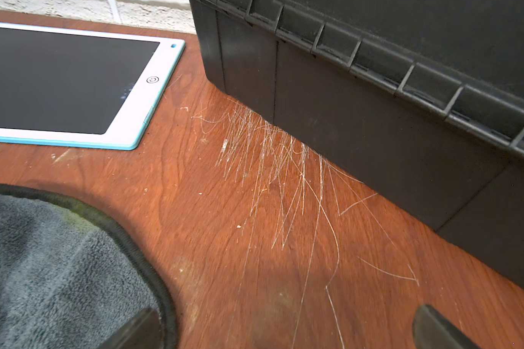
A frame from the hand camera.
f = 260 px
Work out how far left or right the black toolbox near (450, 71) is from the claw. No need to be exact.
Right 8 centimetres

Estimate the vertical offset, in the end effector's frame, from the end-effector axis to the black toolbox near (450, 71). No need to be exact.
Up 8 centimetres

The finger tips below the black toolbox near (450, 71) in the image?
Yes

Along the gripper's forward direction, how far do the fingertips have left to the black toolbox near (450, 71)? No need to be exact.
7 centimetres

